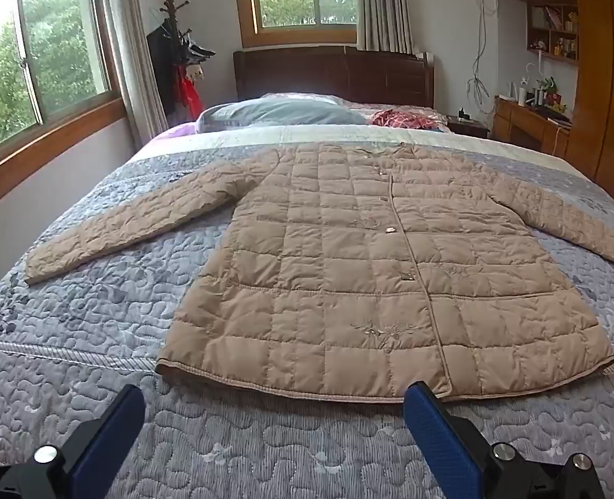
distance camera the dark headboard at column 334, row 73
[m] 2.587
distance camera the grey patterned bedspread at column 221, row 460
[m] 0.202
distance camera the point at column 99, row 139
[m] 1.541
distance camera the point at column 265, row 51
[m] 2.510
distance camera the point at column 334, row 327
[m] 0.289
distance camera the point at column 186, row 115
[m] 2.248
